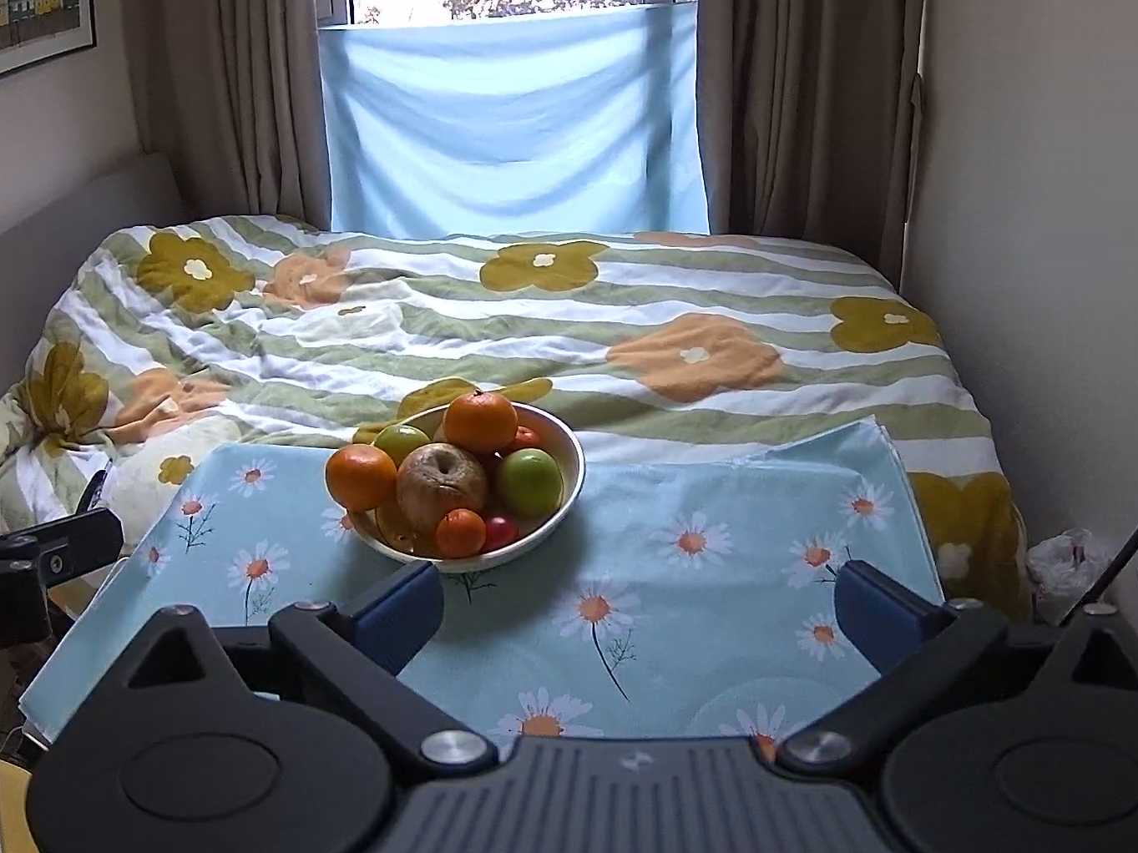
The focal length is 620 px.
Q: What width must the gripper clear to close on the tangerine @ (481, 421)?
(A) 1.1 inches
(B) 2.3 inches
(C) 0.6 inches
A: (B) 2.3 inches
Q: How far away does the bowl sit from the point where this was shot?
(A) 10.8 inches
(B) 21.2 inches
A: (B) 21.2 inches
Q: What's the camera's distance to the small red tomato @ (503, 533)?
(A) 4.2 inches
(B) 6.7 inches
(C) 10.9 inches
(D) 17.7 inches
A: (D) 17.7 inches
